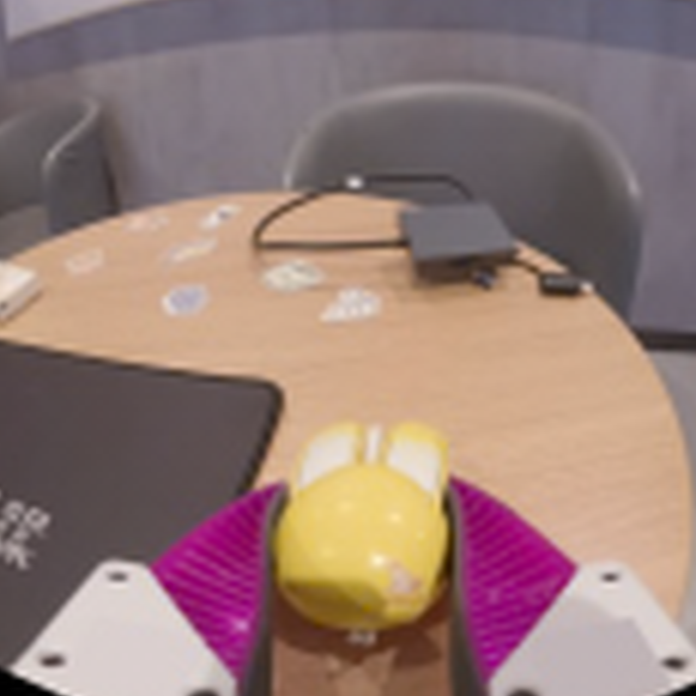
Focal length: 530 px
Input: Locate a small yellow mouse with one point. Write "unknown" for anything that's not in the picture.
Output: (360,541)
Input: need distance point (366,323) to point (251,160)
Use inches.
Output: distance from point (366,323) to point (251,160) is roughly 49.2 inches
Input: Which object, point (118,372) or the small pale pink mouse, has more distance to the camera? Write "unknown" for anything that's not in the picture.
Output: unknown
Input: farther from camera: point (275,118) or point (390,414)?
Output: Between point (275,118) and point (390,414), the one lying at greater depth is point (275,118).
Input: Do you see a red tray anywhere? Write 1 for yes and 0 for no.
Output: 0
